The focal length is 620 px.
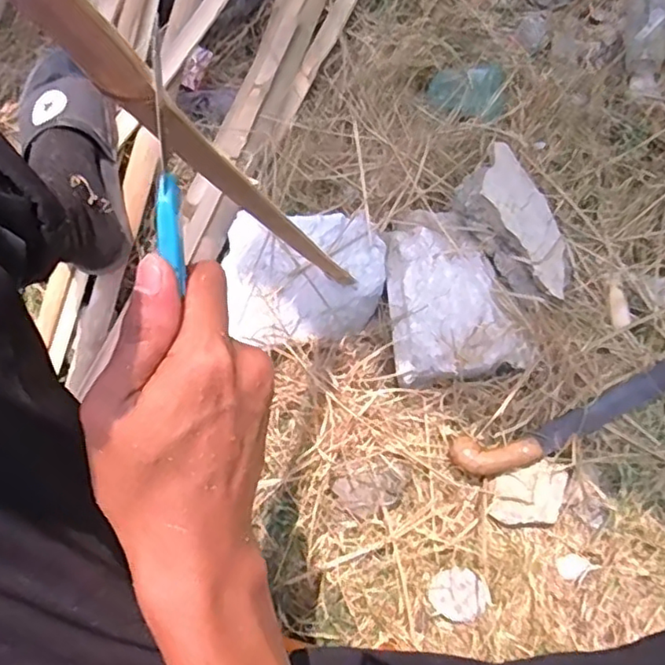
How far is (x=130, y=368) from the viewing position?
0.23 m

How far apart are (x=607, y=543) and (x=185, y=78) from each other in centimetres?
75.1

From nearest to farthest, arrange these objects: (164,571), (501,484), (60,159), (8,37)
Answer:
(164,571), (60,159), (501,484), (8,37)

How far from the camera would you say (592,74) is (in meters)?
0.80

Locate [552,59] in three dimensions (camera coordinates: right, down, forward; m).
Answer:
(0.290, -0.359, 0.815)

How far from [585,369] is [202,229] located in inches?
18.89

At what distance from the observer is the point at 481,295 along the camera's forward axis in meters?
0.67

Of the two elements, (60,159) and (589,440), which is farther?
(589,440)

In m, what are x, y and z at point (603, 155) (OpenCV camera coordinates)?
(0.347, -0.227, 0.794)

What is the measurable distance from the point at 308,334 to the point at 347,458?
0.14m

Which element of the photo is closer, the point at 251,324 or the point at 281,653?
the point at 281,653

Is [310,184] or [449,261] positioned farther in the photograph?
[310,184]

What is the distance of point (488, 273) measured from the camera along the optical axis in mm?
693

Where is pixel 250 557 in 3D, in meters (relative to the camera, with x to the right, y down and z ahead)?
(-0.034, 0.093, 0.257)

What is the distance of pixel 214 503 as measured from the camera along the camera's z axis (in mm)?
243

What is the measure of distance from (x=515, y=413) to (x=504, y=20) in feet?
1.69

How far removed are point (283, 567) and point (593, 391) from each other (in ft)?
1.30

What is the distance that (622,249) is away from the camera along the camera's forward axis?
748 millimetres

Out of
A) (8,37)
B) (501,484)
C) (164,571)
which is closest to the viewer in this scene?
(164,571)

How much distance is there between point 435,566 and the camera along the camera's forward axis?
2.243ft

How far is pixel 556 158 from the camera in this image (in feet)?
2.60

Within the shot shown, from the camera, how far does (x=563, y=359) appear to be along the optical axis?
2.341ft

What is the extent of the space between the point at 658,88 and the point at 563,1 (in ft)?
0.58
